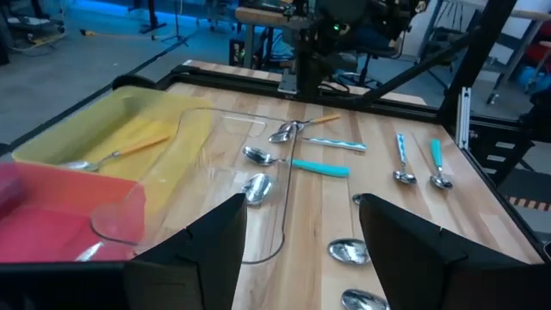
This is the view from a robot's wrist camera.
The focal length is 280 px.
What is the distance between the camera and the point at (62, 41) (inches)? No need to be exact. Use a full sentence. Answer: The camera is separated from the point at (62, 41) by 127 inches.
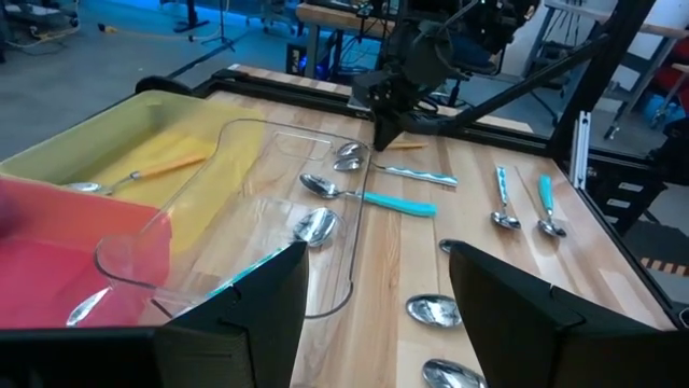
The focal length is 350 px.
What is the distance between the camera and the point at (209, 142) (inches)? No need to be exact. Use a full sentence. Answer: The camera is separated from the point at (209, 142) by 21 inches.
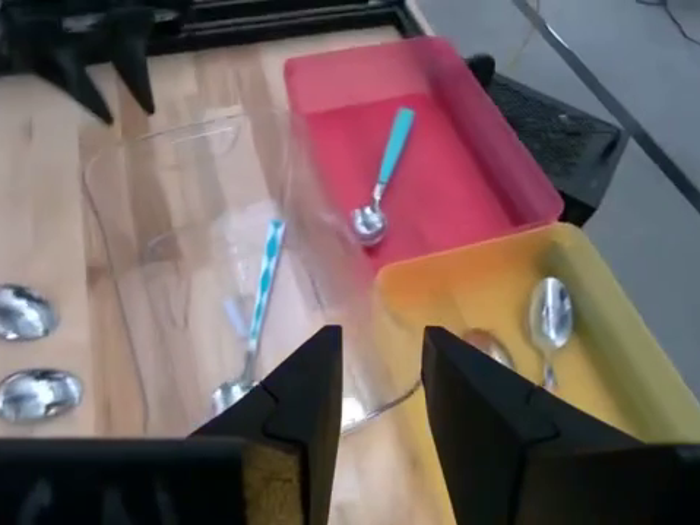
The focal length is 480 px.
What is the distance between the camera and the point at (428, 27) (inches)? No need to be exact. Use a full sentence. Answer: The camera is separated from the point at (428, 27) by 24 inches.
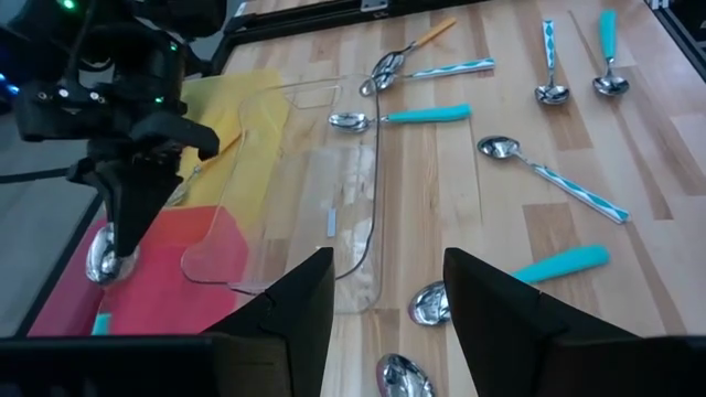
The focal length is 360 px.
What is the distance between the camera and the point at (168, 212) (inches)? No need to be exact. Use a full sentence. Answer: The camera is separated from the point at (168, 212) by 16 inches.
